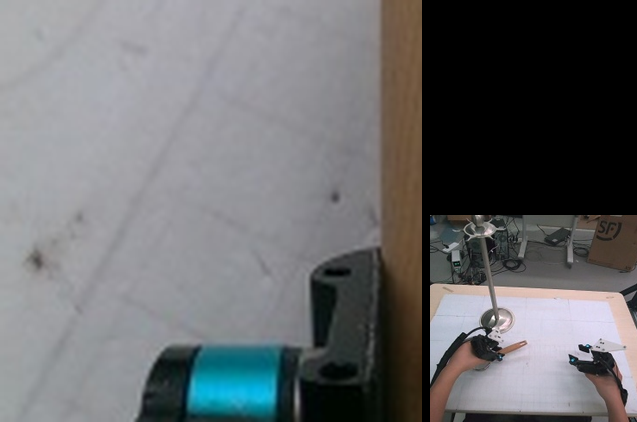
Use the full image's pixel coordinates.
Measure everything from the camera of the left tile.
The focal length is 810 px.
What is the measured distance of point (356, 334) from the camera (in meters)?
0.07

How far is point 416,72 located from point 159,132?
0.07 m

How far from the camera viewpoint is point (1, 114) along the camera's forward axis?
161 mm

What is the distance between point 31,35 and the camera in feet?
0.54

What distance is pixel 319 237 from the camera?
138 millimetres

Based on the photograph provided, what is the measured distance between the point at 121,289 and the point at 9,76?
4.7 centimetres

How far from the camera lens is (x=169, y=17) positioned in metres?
0.16

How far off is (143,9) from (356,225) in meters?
0.06

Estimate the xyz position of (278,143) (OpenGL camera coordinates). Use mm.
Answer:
(12, 12, -145)

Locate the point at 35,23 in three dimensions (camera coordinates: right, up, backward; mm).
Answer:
(-31, 34, -165)

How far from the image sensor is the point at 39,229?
0.15m

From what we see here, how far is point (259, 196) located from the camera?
14.3 centimetres

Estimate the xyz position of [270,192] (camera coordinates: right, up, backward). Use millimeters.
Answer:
(11, 3, -143)

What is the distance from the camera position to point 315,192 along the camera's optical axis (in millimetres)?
140

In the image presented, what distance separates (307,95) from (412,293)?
0.07m

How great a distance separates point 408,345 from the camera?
0.265ft

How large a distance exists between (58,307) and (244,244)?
34 mm
